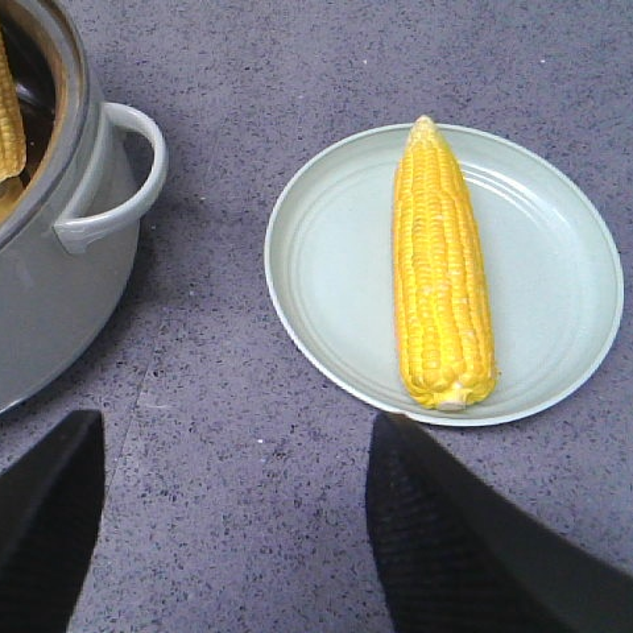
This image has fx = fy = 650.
Does the corn at (442, 310) fit in 8.3 centimeters of space side to side? Return a boolean.
Answer: true
Which one is farther, camera-wise: the corn at (442, 310) or the green plate at (553, 269)? Reply in plain English.
Answer: That's the green plate.
